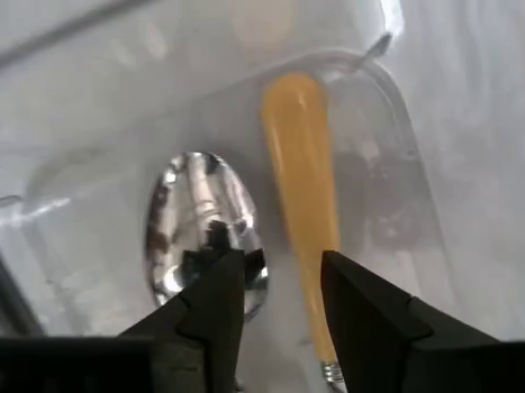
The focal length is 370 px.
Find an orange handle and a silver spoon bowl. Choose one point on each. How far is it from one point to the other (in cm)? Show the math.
Orange handle: at (299, 168), depth: about 11.6 cm
Silver spoon bowl: at (199, 225), depth: about 12.1 cm
Gap in the image plane: about 3.7 cm
Depth gap = 12.1 - 11.6 = 0.5 cm
Straight-line distance = sqrt(gap in the image plane^2 + depth gap^2) = sqrt(3.7^2 + 0.5^2) = 3.7 cm
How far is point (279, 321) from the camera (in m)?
0.143
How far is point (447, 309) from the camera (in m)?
0.139
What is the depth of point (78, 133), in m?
0.133
